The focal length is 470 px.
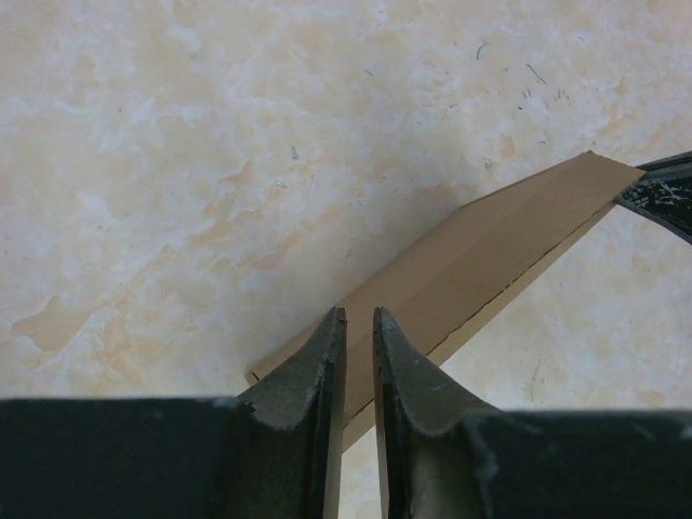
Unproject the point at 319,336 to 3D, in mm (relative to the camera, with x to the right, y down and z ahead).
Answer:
(-7, 19, 117)

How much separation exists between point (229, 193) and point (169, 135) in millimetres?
55

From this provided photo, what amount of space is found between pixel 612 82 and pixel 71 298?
0.47m

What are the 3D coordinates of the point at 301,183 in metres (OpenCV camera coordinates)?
(-0.032, -0.054, 0.332)

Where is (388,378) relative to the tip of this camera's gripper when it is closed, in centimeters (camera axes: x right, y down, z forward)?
(0.4, 0.4, -5.8)

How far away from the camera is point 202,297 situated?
30.5 centimetres

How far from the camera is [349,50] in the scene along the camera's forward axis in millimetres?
358

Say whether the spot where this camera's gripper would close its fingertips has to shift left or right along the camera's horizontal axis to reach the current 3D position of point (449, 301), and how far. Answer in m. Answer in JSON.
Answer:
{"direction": "right", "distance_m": 0.040}

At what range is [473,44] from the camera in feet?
1.27

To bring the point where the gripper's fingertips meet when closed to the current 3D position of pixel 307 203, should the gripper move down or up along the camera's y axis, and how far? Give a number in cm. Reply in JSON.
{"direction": "up", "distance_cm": 5.9}

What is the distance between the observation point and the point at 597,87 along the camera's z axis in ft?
1.35

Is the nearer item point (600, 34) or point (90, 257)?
point (90, 257)

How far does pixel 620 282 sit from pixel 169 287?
351 mm

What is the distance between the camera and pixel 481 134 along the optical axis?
37.4cm

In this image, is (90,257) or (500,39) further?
(500,39)

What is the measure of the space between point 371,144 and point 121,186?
0.17 m

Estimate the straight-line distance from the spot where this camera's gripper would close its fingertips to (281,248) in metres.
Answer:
0.18

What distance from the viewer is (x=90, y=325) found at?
28.7 cm

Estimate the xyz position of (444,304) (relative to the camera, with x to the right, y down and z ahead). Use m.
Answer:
(0.042, 0.019, 0.198)

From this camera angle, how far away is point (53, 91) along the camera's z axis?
30.5cm

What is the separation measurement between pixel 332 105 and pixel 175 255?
0.513 ft

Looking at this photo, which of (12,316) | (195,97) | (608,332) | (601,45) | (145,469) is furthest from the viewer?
(601,45)

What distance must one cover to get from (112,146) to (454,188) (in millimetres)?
243

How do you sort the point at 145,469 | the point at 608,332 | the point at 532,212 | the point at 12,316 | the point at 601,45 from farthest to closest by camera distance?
the point at 601,45, the point at 608,332, the point at 12,316, the point at 532,212, the point at 145,469

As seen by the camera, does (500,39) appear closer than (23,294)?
No

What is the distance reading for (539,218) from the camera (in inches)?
8.52

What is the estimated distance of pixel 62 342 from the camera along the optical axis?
28.2 centimetres
